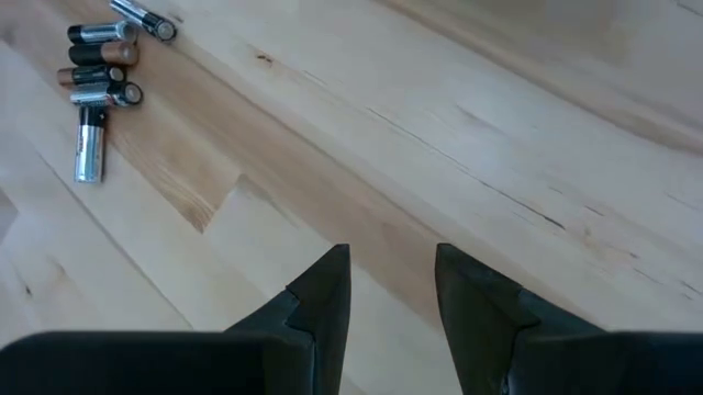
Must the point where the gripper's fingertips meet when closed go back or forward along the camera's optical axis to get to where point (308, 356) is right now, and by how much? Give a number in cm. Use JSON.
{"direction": "back", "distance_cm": 5.2}

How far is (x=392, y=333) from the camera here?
0.160 metres

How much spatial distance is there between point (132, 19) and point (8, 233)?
0.605 ft

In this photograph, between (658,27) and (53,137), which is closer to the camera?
(658,27)

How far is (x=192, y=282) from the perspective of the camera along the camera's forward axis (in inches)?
7.85

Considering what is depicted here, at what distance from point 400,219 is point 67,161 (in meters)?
0.240

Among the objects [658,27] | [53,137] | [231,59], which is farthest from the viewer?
[53,137]

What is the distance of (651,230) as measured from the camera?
0.132 meters

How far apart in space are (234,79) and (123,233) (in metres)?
0.119

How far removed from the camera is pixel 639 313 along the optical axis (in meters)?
0.130

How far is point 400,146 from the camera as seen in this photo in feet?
0.550

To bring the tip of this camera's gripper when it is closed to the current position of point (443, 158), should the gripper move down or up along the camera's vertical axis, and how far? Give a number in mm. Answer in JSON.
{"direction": "up", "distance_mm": 38}

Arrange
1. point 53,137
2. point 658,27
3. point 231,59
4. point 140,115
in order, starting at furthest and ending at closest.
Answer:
point 53,137 > point 140,115 > point 231,59 > point 658,27

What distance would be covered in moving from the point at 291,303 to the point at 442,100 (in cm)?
12.7

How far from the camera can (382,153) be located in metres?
0.170

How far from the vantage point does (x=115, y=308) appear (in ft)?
0.711

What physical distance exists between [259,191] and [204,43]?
0.337ft

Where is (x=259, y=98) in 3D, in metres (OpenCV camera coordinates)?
(-0.054, -0.058, 0.197)

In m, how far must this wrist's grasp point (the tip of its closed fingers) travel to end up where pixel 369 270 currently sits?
0.059

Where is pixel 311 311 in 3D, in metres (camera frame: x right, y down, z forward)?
(-0.008, 0.020, 0.065)

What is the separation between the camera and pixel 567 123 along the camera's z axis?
145 millimetres

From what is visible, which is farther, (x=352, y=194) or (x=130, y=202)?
(x=130, y=202)

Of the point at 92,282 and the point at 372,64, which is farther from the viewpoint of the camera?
the point at 92,282

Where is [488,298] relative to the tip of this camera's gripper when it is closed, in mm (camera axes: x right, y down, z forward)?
(15, 1, -40)

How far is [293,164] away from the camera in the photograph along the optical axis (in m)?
0.186

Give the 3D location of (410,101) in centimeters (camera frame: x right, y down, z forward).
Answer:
(2.5, -4.8, 16.8)

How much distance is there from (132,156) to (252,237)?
10.7 centimetres
